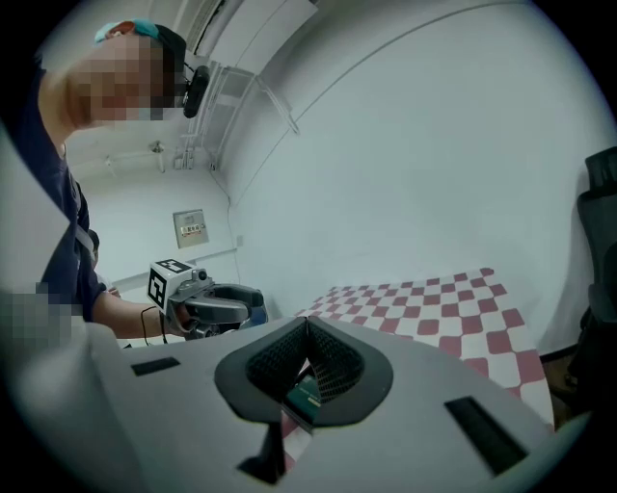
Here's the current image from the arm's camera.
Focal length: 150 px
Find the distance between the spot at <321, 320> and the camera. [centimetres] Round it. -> About 10 cm from the camera.
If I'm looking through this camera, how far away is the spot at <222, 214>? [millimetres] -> Its depth is about 2180 mm.
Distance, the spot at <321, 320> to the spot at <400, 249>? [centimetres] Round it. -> I get 80 cm.
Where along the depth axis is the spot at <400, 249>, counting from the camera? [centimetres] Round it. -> Approximately 72 cm.
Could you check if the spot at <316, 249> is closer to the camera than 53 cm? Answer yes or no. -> no
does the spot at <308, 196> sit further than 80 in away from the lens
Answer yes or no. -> no
